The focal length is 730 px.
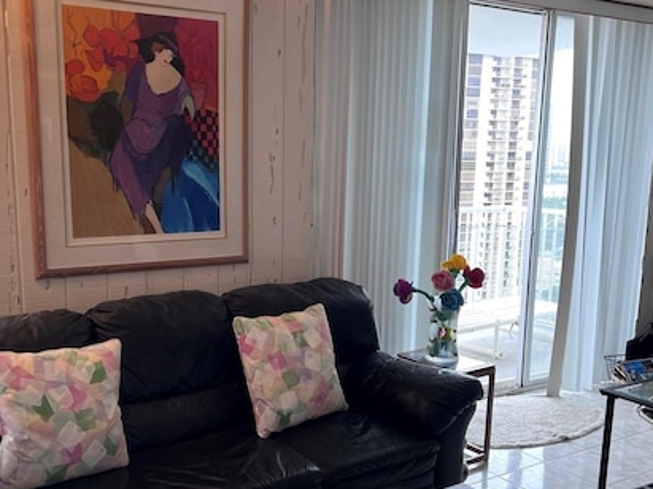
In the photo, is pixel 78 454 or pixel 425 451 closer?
pixel 78 454

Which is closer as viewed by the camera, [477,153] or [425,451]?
[425,451]

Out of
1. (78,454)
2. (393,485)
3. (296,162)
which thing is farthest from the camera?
(296,162)

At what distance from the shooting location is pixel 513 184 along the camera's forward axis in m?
4.90

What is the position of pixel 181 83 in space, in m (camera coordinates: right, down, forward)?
(-0.62, -0.68, 3.10)

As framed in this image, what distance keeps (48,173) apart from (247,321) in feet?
3.21

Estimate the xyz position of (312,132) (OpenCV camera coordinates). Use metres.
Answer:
(-0.07, -0.54, 3.54)

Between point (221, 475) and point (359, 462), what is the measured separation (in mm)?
534

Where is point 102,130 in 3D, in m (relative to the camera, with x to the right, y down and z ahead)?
(-0.91, -0.46, 2.91)

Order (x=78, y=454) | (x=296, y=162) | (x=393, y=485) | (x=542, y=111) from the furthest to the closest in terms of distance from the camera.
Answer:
(x=542, y=111)
(x=296, y=162)
(x=393, y=485)
(x=78, y=454)

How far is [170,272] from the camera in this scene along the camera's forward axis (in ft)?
10.4

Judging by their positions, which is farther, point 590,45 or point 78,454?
point 590,45

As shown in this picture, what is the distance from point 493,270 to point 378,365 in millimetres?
2101

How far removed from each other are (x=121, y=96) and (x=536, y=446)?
2.76m

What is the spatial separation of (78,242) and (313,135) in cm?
125

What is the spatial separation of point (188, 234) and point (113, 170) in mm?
435

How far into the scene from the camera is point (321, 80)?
139 inches

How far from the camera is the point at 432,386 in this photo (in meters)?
2.98

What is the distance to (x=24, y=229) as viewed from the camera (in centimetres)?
279

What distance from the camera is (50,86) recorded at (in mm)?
2790

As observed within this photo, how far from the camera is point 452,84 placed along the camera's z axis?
4.01 metres

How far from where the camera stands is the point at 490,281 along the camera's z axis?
16.7 feet

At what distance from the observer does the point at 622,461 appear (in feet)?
12.4
